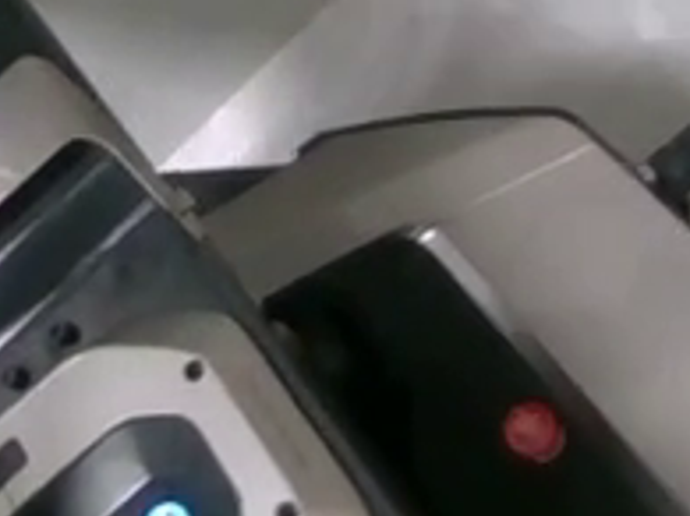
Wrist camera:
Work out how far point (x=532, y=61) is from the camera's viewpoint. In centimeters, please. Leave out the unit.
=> 90.2
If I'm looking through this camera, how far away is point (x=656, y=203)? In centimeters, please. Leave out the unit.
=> 59.1
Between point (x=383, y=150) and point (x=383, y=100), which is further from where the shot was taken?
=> point (x=383, y=100)
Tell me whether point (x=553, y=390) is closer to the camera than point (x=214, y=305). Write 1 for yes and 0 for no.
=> 0
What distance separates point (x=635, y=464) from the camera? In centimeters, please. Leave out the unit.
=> 56.8
